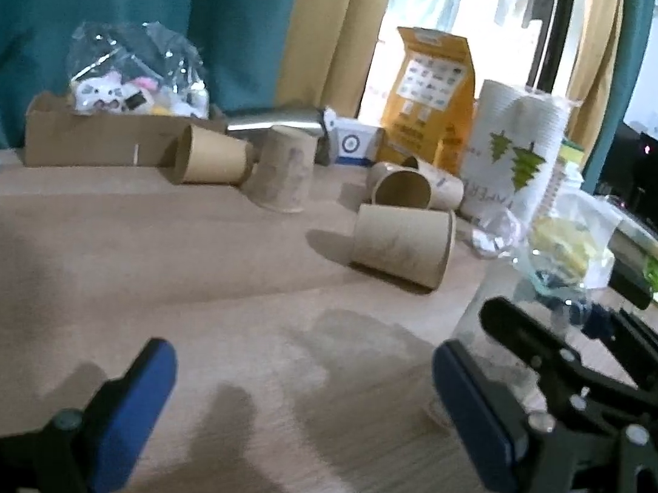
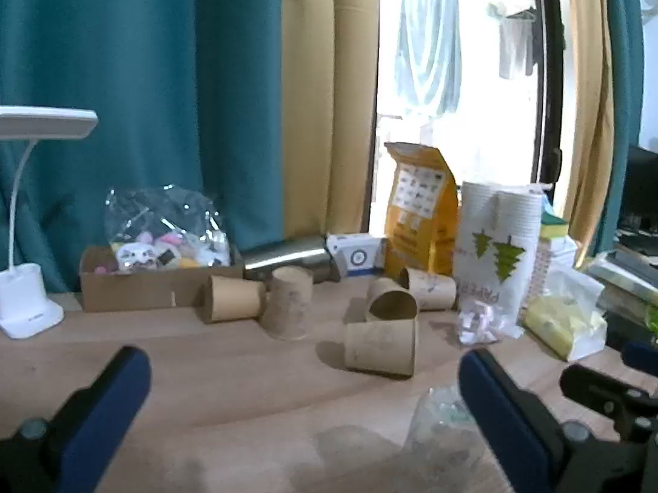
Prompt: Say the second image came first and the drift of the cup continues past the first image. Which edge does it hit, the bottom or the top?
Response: the top

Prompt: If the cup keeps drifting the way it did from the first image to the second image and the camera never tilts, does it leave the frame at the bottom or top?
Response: bottom

